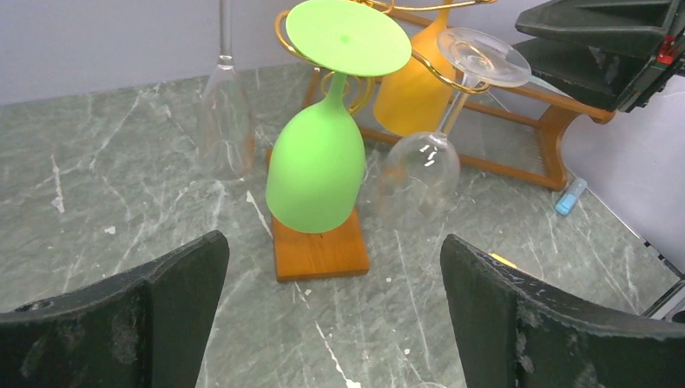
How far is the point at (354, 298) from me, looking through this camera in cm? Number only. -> 48.3
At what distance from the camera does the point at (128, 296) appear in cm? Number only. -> 8.3
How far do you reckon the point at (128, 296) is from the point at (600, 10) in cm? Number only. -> 28.3
